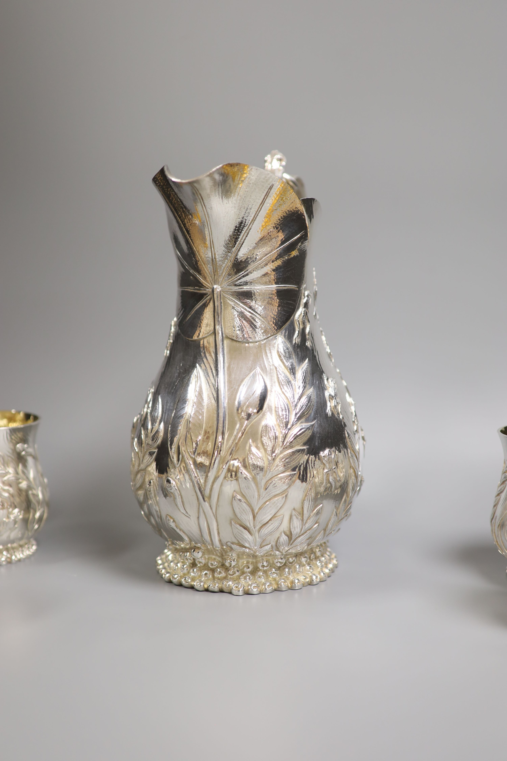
I'd like to know the width of the silver jug located at (244,395). A rough figure will do.
10 cm.
Whats the length of the silver jug located at (244,395)
A rough figure will do.
22 cm.
